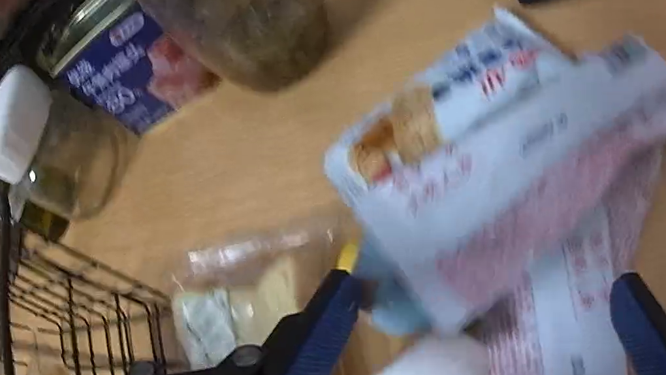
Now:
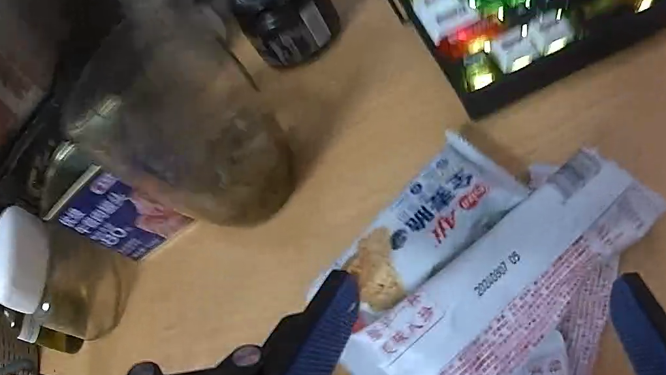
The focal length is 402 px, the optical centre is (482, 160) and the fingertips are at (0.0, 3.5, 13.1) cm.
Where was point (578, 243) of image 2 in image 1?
[623, 117]
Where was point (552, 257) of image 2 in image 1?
[598, 127]
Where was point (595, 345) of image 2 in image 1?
[635, 237]
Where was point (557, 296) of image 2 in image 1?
[605, 166]
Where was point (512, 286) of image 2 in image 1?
[557, 148]
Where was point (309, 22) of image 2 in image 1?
out of view
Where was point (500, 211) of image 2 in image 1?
[549, 77]
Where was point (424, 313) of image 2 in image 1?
[461, 164]
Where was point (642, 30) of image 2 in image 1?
out of view
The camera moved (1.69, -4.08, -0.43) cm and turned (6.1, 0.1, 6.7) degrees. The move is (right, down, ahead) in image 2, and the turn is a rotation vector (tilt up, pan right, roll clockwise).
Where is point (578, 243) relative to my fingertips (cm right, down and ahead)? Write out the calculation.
In image 1: (623, 117)
Lens distortion: small
Corrected for the turn = (623, 117) rotated by (-6.1, -0.1, -6.7) degrees = (618, 144)
Parallax in y = 144 - 243 = -99 px
Pixels from centre = 144 - 160 = -16 px
Depth = (focal length × move down - pixels from centre × move ahead) / parallax = (402 × (-4.08) - (-16) × (-0.43)) / (-99) = (-1640.16 - 6.88) / (-99) = -1647.04 / (-99) = 16.6 cm
Right of the camera ≈ 4.1 cm
Down from the camera ≈ 3.6 cm
Offset = (right, down, depth) - fingertips = (4.1, 3.6, 16.6) - (0.0, 3.5, 13.1) = (4.1, 0.1, 3.5) cm
Would the fingertips close on that exact spot? no
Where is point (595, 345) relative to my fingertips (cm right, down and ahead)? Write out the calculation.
In image 1: (635, 237)
Lens distortion: too large to triangulate
Depth by eye ≈ 15.3 cm
Right of the camera ≈ 4.8 cm
Down from the camera ≈ 7.9 cm
Offset = (right, down, depth) - fingertips = (4.8, 7.9, 15.3) - (0.0, 3.5, 13.1) = (4.8, 4.4, 2.2) cm
Would the fingertips close on that exact spot? no
